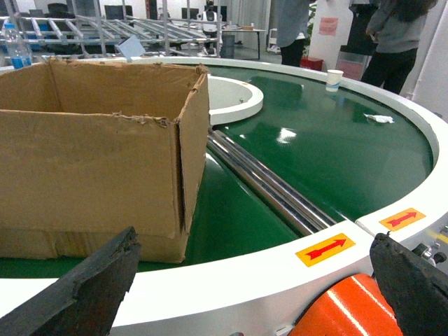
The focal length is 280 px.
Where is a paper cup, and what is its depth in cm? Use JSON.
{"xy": [334, 79], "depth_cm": 120.4}
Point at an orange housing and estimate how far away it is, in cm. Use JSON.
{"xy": [350, 308], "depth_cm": 28.6}
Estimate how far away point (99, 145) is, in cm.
27.4
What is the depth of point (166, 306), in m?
0.258
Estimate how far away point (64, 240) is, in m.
0.341
